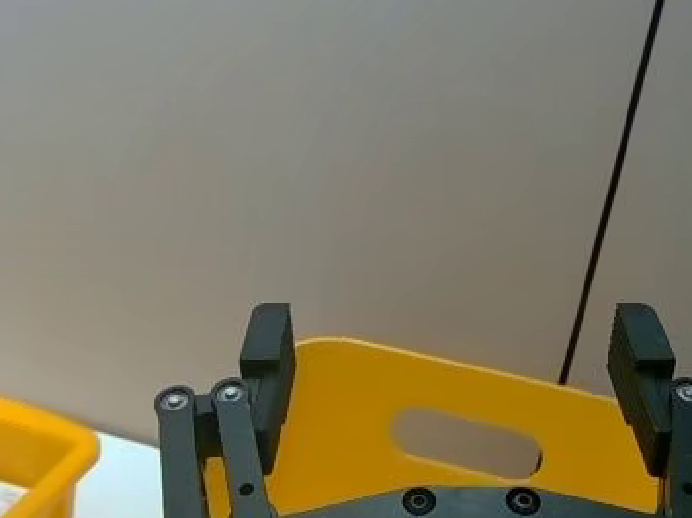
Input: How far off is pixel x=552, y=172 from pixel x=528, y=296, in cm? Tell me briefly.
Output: Around 6.9cm, point to point.
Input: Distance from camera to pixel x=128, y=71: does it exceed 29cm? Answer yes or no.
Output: yes
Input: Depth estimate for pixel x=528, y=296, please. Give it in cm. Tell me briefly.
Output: About 41.3cm from the camera.
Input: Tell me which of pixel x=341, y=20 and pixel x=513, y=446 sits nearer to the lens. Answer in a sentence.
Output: The nearer one is pixel x=341, y=20.
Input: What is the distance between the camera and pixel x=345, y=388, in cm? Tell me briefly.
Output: Close to 40.8cm.
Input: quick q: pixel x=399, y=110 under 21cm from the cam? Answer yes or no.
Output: no
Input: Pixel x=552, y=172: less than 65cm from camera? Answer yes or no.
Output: yes
